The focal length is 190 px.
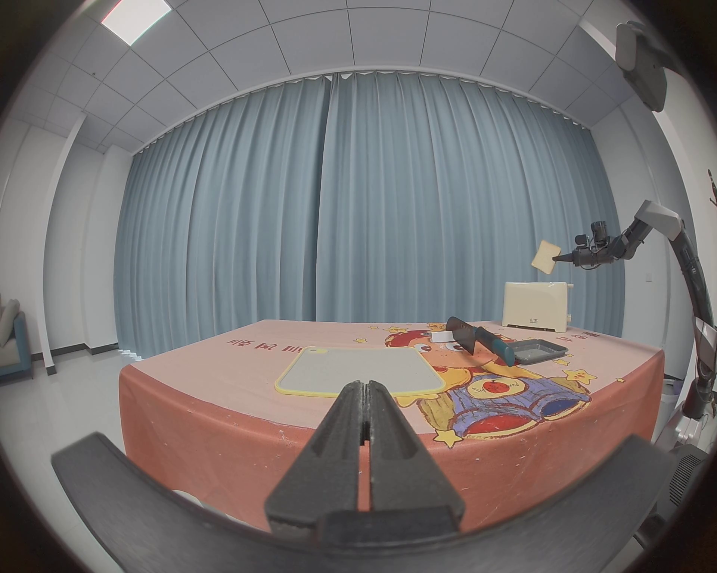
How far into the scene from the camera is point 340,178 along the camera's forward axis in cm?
122.7

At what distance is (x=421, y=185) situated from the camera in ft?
3.90

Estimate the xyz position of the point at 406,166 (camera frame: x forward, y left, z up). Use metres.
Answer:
(1.188, -0.326, 0.828)

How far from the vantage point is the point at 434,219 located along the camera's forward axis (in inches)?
46.78

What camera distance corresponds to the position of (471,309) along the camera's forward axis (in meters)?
1.16

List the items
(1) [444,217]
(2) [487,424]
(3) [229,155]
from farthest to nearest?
1. (3) [229,155]
2. (1) [444,217]
3. (2) [487,424]

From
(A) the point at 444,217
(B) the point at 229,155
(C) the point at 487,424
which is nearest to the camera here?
(C) the point at 487,424

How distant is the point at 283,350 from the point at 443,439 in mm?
362

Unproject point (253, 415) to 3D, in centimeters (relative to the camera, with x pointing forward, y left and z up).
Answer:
(18.1, 12.0, -14.7)

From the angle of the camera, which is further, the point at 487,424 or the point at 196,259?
the point at 196,259

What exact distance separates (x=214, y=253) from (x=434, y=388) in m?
1.66

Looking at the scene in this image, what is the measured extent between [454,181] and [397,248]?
65.6 cm

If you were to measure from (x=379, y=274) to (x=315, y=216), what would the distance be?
56.4 cm

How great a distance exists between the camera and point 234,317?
50.85 inches

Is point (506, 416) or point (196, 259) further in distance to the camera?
point (196, 259)

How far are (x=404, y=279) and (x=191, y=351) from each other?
110.0cm

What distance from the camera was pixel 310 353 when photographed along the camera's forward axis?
39.3 cm

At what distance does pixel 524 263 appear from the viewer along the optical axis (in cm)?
114.3

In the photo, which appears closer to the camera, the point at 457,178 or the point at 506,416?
the point at 506,416

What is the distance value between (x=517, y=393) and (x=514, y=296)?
48.4 centimetres

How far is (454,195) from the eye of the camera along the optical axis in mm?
1182

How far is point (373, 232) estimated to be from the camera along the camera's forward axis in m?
1.22

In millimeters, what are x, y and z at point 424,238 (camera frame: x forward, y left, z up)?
(1189, -419, 308)
